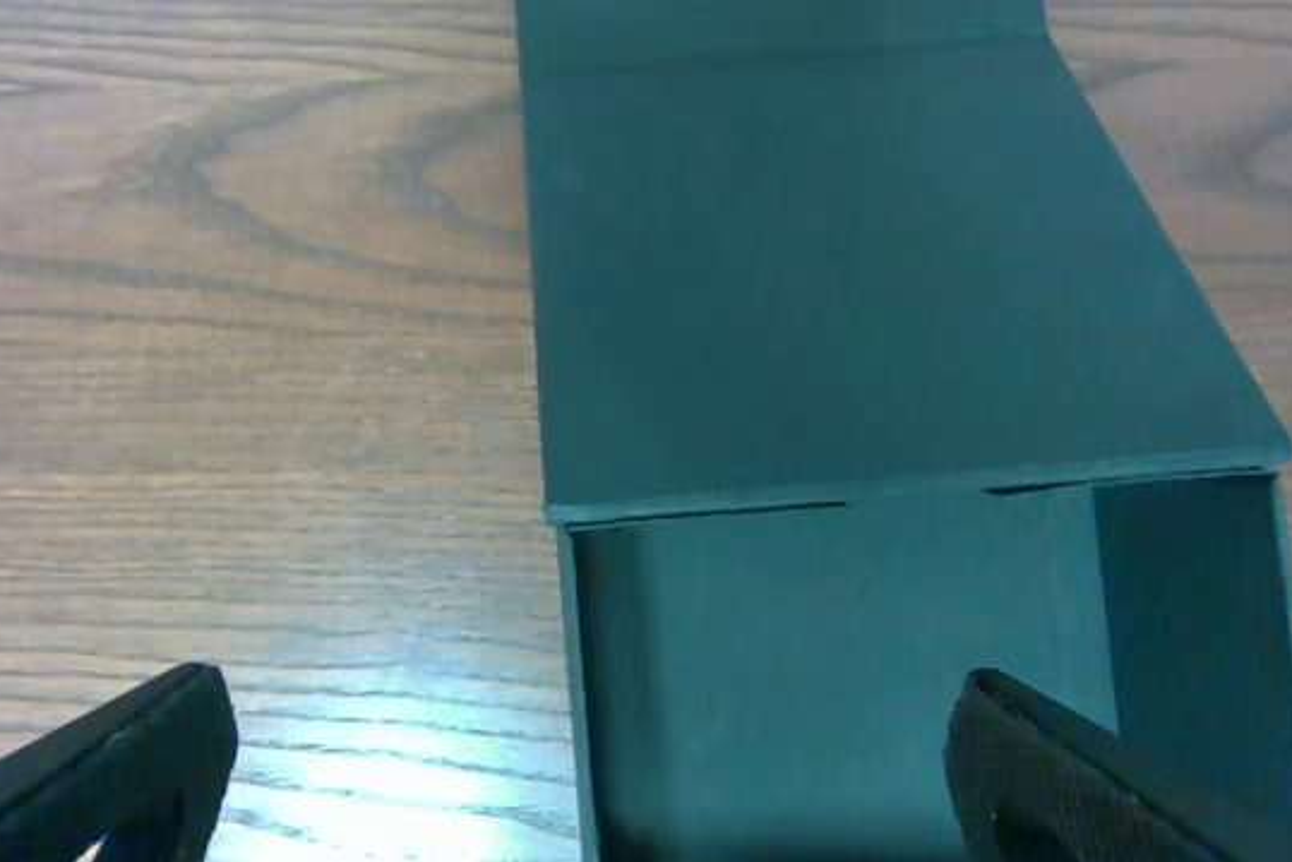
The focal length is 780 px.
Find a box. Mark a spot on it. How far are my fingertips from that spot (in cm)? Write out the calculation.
Where the fingertips would meet: at (573, 709), depth ≈ 9.5 cm
Box: at (916, 435), depth ≈ 21.0 cm
Forward = object depth - fingertip depth = 21.0 - 9.5 = 11.5 cm
Right of the fingertips ≈ 9.1 cm
Down from the fingertips ≈ -3.3 cm
Total distance = √(forward² + right² + down²) = √(11.5² + 9.1² + (-3.3)²) = 15.0 cm
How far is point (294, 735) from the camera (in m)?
0.281
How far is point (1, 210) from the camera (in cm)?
29.1
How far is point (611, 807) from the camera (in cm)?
27.7
